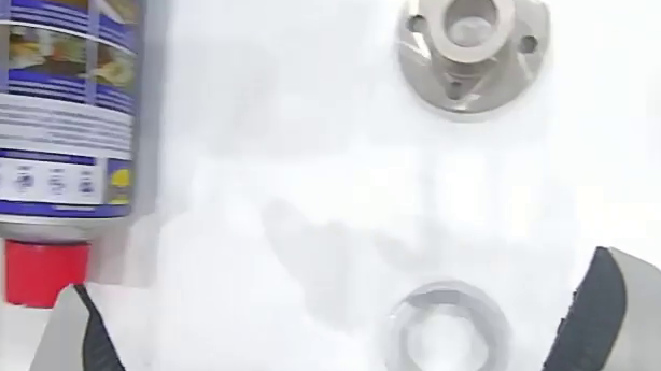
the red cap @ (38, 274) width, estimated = 1.3 inches.
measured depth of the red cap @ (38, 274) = 8.5 inches.
